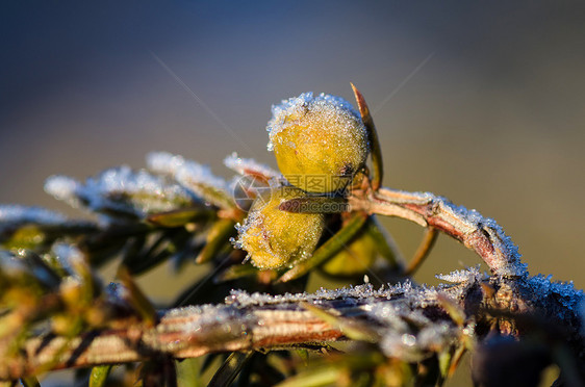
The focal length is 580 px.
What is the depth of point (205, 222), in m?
0.044
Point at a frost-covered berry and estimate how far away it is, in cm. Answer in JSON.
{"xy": [318, 142], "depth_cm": 3.8}
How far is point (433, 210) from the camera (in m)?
0.039
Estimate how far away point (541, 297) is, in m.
0.034
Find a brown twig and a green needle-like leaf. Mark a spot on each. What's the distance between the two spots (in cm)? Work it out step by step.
Brown twig: pixel (446, 224), depth ~ 3.9 cm
Green needle-like leaf: pixel (327, 248), depth ~ 4.0 cm
Offset in the image plane ~ 0.8 cm
Depth offset = 4.0 - 3.9 = 0.1 cm
Total distance = sqrt(offset in the image plane**2 + depth offset**2) = sqrt(0.8**2 + 0.1**2) = 0.8 cm
